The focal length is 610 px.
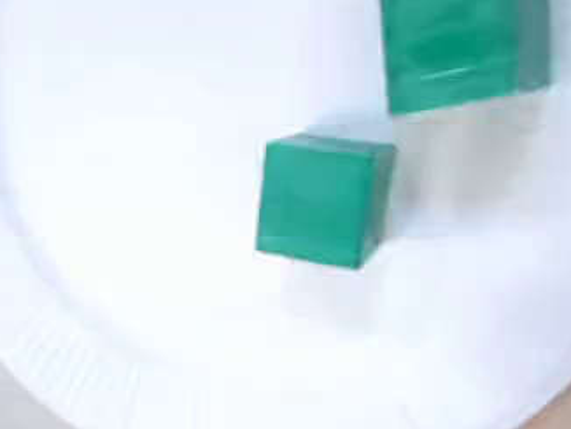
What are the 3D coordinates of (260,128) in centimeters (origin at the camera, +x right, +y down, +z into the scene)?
(-0.7, -2.1, 15.7)

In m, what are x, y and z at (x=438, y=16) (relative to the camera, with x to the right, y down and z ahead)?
(0.026, -0.034, 0.126)

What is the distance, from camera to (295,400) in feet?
0.519

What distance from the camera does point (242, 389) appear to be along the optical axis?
0.163m

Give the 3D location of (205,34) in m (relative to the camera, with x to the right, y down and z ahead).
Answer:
(-0.020, -0.043, 0.158)

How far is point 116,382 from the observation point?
0.174m

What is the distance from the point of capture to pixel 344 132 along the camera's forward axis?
15.1cm

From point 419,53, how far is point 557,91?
0.028 meters

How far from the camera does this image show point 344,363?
15.4 centimetres

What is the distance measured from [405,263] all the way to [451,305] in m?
0.013

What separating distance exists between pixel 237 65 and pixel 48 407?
117mm

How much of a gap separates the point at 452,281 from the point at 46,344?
0.117 metres

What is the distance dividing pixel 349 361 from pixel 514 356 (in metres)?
0.035

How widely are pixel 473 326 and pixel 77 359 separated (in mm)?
110

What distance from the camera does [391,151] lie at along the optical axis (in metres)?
0.143

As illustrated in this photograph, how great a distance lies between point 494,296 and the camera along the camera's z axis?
0.139 metres

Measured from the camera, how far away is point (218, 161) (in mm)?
160

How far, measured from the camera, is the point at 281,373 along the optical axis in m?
0.160
